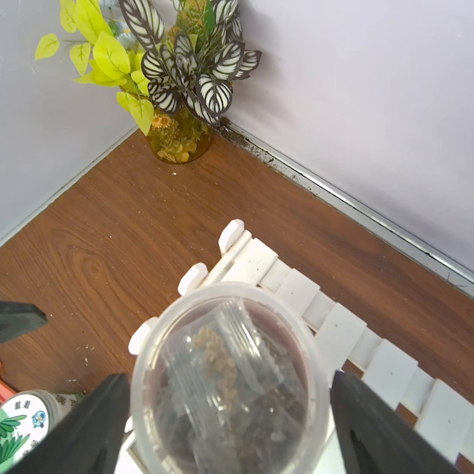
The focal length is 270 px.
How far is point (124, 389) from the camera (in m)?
0.092
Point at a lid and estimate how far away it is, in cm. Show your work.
Location: (229, 387)
Edge pixels: (132, 378), (324, 378)
Apparent span = 324 - 132 = 192 px
True span ~ 6.6 cm
Distance from the camera = focal length * true span / apparent span = 270 * 6.6 / 192 = 9.3 cm
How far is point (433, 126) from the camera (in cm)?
33.3
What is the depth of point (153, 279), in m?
0.480
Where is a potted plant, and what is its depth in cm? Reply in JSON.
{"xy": [174, 71], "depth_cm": 34.6}
